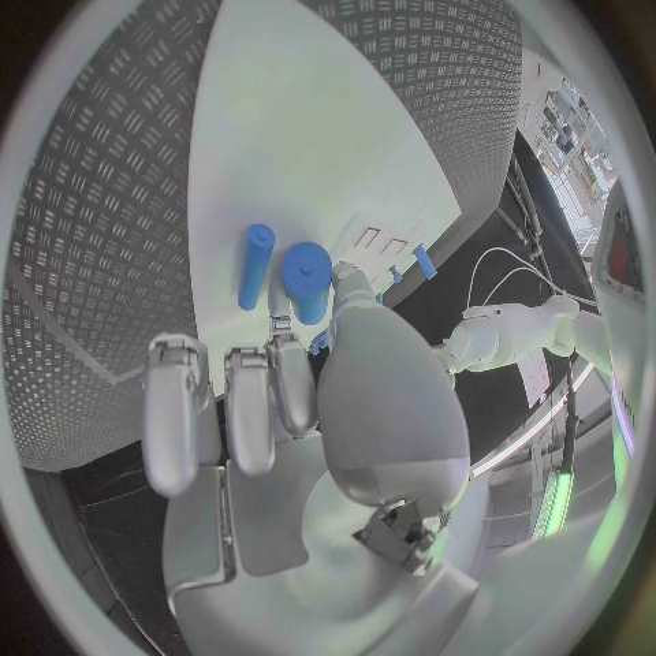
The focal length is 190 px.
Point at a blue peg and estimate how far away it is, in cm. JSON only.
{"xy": [257, 264], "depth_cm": 9.0}
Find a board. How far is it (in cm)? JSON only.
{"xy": [328, 123], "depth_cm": 6.3}
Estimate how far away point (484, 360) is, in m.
0.282
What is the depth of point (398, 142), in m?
0.087
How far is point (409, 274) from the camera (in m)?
0.411
